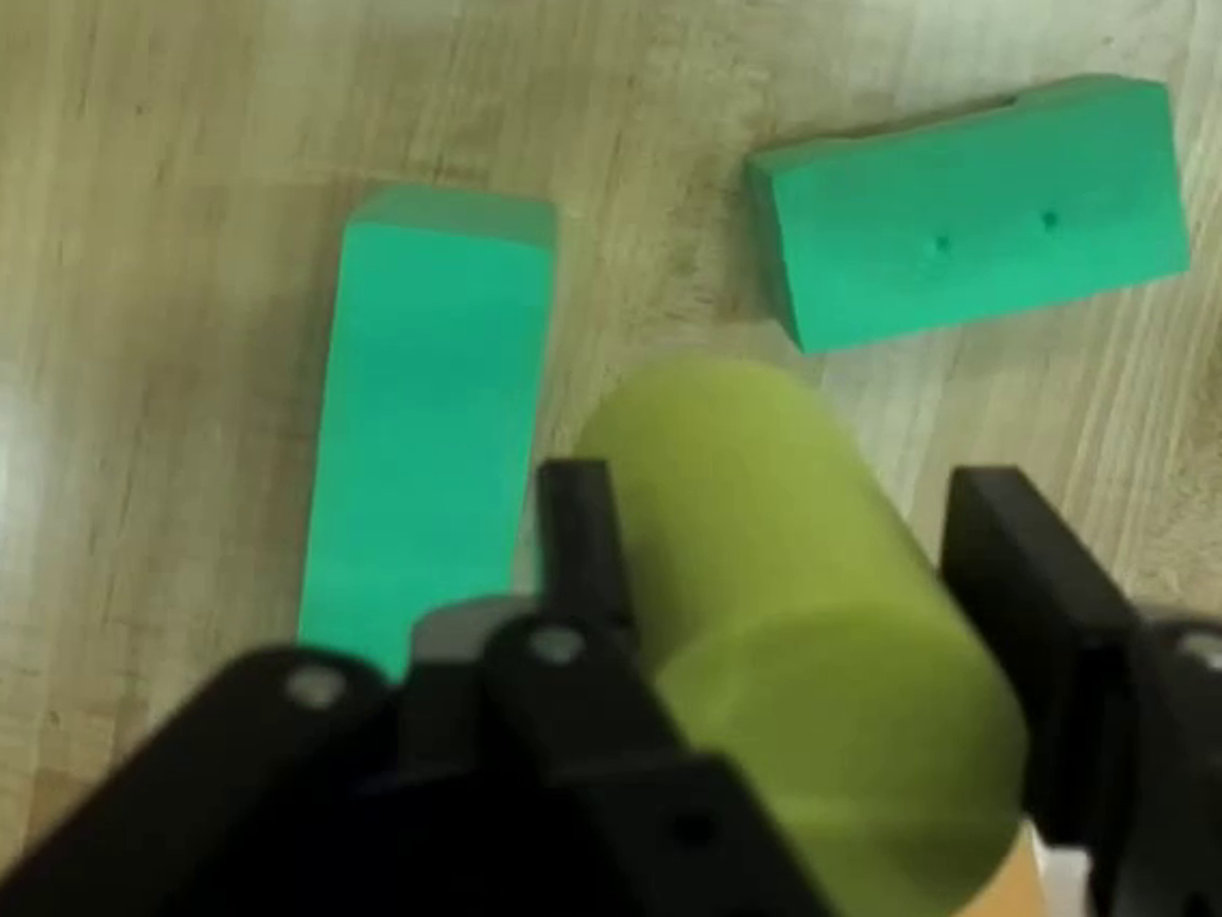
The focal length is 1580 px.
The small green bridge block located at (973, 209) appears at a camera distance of 30.0cm.
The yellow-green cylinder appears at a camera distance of 14.3cm.
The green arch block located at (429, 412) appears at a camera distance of 27.2cm.
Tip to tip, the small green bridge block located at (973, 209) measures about 7.8cm.
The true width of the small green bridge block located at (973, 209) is 3.9cm.
